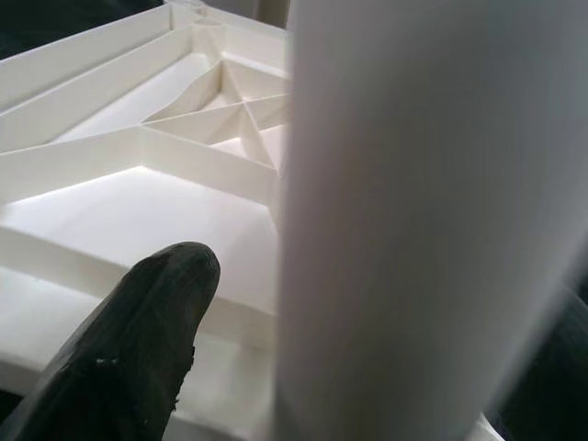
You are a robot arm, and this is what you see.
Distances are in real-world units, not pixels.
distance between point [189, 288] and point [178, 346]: 1.2 centimetres
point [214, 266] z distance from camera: 10.9 centimetres
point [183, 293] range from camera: 7.6 centimetres
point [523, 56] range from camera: 9.7 centimetres
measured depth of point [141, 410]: 6.1 centimetres
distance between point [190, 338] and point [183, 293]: 1.4 centimetres
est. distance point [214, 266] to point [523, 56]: 10.2 centimetres
